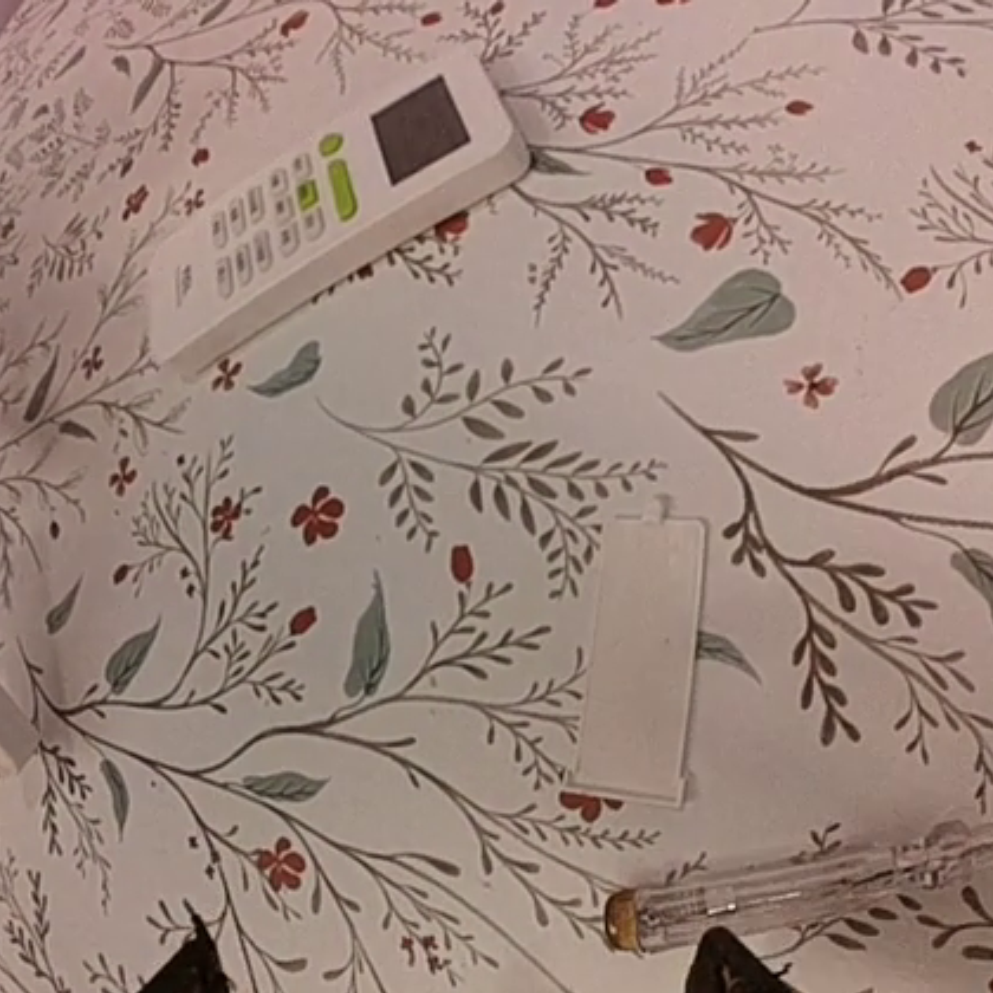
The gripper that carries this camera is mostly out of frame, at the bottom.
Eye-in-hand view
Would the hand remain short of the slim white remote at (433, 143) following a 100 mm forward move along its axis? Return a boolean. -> True
